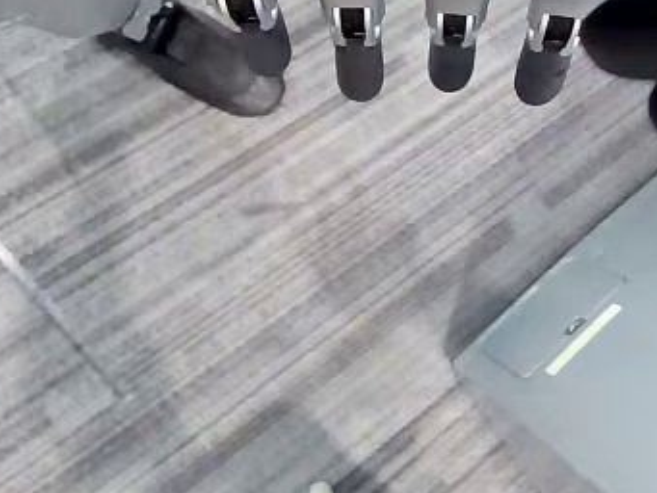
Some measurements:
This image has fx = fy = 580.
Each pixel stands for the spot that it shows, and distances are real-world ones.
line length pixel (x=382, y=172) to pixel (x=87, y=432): 377 millimetres
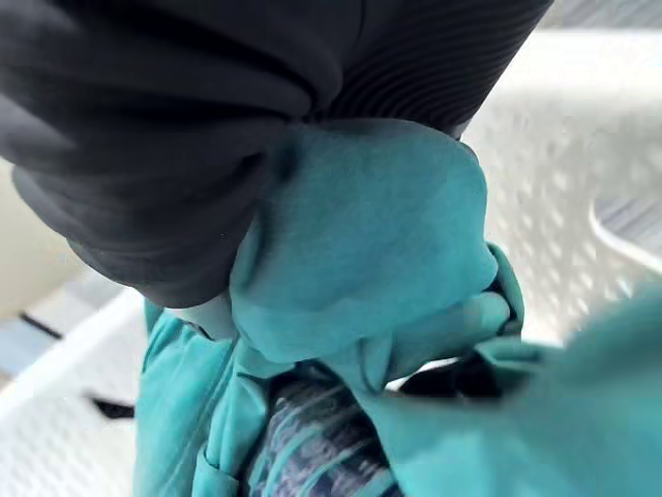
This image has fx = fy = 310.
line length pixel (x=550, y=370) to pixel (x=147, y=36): 84 millimetres
